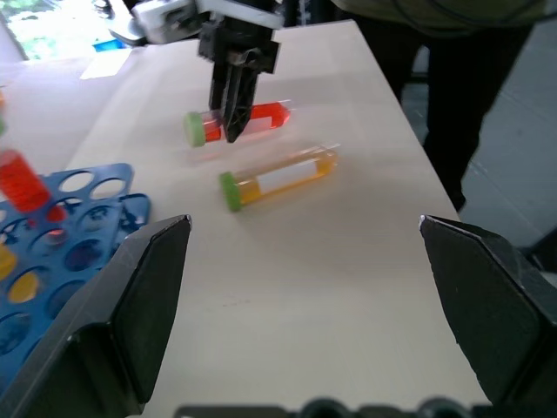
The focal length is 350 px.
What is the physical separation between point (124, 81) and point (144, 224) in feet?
1.307

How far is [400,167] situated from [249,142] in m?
0.168

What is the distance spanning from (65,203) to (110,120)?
0.264 m

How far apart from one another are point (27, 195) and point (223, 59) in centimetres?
18.4

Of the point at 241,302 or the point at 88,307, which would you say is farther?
the point at 241,302

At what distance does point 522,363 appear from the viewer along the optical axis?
62mm

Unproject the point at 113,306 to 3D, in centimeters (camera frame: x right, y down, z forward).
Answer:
(-2.9, 1.7, 6.1)

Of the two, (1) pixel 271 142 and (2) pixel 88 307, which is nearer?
(2) pixel 88 307

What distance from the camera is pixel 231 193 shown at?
0.316 m

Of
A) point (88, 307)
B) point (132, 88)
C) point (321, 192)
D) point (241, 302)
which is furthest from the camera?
point (132, 88)

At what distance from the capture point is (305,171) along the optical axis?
322 millimetres

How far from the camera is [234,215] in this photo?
1.044ft

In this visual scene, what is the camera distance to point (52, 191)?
10.71 inches

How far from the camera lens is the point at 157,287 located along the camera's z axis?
3.03 inches

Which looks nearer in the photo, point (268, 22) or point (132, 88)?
point (268, 22)

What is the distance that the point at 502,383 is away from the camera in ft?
0.219

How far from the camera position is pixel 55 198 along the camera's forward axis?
10.56 inches

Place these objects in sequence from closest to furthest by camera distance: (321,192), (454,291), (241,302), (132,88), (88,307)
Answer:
(88,307) < (454,291) < (241,302) < (321,192) < (132,88)

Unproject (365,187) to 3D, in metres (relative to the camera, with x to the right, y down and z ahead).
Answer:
(0.082, -0.022, 0.325)

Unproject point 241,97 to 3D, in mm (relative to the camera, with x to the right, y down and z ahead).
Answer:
(-35, -106, 324)

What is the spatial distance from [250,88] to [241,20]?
6.4cm

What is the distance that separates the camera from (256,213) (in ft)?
1.036
